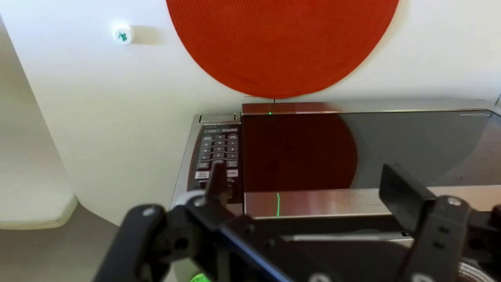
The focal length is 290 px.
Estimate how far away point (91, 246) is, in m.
0.84
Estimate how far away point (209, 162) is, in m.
0.41
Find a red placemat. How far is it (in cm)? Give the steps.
Position in the image: (277, 47)
Opposite edges: (186, 49), (372, 49)
Size in pixels = 372 - 186 = 186 px
Physical size ≈ 32.0 cm
Distance from the camera = focal length · physical size / size in pixels = 290 · 32.0 / 186 = 49.9 cm
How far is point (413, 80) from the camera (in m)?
0.55
